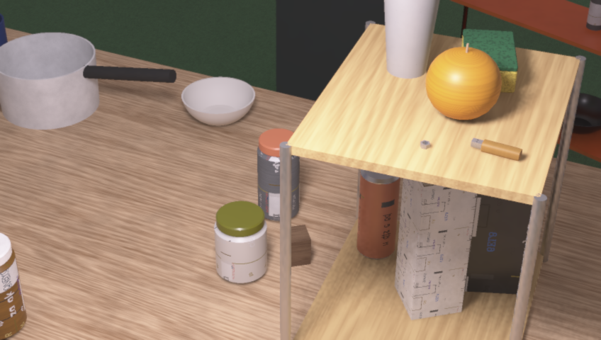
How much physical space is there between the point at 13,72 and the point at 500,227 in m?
0.926

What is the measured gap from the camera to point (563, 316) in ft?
4.334

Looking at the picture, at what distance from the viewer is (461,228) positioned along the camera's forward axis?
122.9cm

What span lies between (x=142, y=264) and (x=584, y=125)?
5.769 feet

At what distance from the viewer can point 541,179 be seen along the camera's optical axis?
1024 millimetres

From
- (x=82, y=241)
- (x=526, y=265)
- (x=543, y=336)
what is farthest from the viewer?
(x=82, y=241)

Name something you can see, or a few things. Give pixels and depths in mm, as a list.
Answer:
- plug (497,149): 1052 mm

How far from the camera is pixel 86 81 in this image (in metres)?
1.686

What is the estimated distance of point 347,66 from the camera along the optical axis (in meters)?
1.217

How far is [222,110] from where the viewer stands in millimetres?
1736

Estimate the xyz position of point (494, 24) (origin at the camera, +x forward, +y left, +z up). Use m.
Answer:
(4.043, -0.770, 0.579)

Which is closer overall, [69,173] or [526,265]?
[526,265]

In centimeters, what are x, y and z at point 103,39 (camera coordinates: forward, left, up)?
(390.4, 75.7, 50.2)

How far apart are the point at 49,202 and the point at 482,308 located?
2.152ft

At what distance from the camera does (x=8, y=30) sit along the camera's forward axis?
6.519ft

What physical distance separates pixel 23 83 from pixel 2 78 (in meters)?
0.043

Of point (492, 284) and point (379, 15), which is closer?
point (492, 284)

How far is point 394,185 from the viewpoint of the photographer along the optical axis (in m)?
1.330
